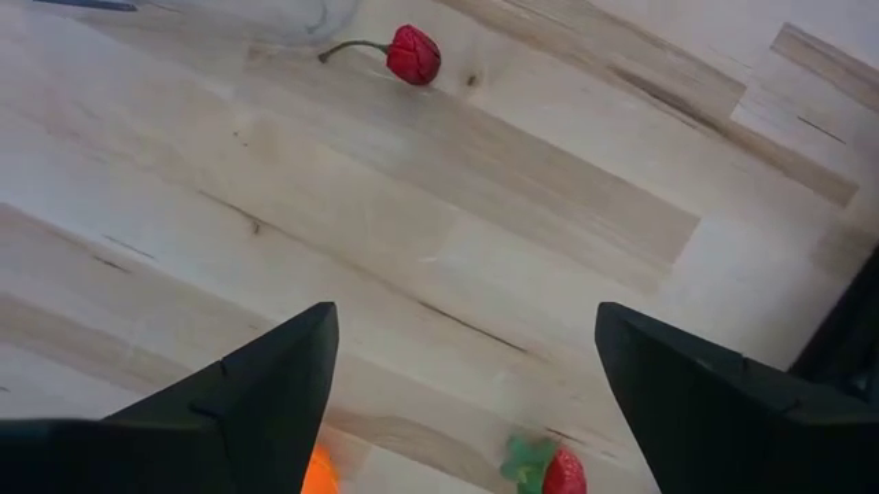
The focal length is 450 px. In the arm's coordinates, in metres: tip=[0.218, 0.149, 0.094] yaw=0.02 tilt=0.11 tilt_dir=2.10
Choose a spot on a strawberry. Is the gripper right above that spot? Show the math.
Strawberry: at (563, 471)
Going straight down, the gripper lands at: (473, 227)
Offset right in the picture ~ 0.045 m
Offset up in the picture ~ -0.112 m
Picture right, in the arm's axes = (cos(yaw), sin(yaw)) = (cos(0.02), sin(0.02)) = (1.000, 0.020)
Picture up, in the arm's axes = (-sin(yaw), cos(yaw)) = (-0.020, 1.000)
Move = offset right * picture right + offset up * picture up = 0.045 * (1.000, 0.020) + (-0.112) * (-0.020, 1.000) = (0.047, -0.111) m
Target = tip + move = (0.218, 0.149) + (0.047, -0.111) = (0.265, 0.038) m
Length of the move = sqrt(0.047**2 + (-0.111)**2) = 0.121 m
Lined up (within 0.02 m)? 0.121 >= 0.02, so no
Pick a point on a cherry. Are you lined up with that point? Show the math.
Cherry: at (411, 55)
Going straight down, the gripper lands at: (473, 227)
Offset right in the picture ~ -0.026 m
Offset up in the picture ~ 0.074 m
Picture right, in the arm's axes = (cos(yaw), sin(yaw)) = (cos(0.02), sin(0.02)) = (1.000, 0.020)
Picture up, in the arm's axes = (-sin(yaw), cos(yaw)) = (-0.020, 1.000)
Move = offset right * picture right + offset up * picture up = -0.026 * (1.000, 0.020) + 0.074 * (-0.020, 1.000) = (-0.027, 0.073) m
Target = tip + move = (0.218, 0.149) + (-0.027, 0.073) = (0.191, 0.222) m
Length of the move = sqrt((-0.027)**2 + 0.073**2) = 0.078 m
Lined up (within 0.02 m)? 0.078 >= 0.02, so no
